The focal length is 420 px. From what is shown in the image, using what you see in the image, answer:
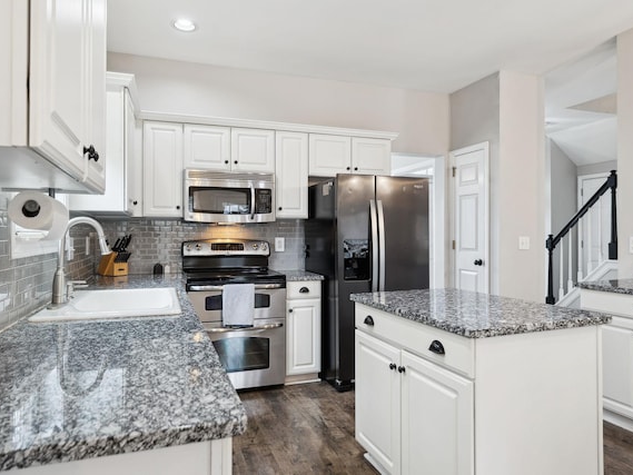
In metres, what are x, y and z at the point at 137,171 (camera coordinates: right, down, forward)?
(-1.36, -0.50, 3.14)

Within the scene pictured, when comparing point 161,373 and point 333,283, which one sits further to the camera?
point 333,283

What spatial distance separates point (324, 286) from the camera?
11.2ft

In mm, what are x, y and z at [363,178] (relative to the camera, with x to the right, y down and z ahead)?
(371, -469, 3320)

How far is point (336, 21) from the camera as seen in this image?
292 cm

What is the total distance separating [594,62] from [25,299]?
4.43m

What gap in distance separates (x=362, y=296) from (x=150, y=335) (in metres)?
1.19

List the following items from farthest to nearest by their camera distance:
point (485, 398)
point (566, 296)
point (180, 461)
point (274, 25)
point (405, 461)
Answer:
point (566, 296) → point (274, 25) → point (405, 461) → point (485, 398) → point (180, 461)

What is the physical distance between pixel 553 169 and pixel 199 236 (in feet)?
19.0

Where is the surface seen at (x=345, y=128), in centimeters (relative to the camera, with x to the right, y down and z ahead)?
(26, -100, 383)

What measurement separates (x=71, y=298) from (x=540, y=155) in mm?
3948

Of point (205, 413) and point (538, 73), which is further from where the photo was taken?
point (538, 73)

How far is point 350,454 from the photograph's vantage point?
2.29 metres

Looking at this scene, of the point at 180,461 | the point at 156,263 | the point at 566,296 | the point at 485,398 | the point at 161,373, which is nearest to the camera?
the point at 180,461

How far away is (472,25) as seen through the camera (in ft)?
9.79

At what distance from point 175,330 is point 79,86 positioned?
761mm

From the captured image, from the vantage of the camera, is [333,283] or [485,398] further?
[333,283]

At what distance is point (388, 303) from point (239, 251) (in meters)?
1.91

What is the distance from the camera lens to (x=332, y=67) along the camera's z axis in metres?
3.70

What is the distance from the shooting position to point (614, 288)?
8.45ft

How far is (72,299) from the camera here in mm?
1893

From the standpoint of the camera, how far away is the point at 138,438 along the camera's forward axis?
25.7 inches

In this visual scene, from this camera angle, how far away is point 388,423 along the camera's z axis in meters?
1.92
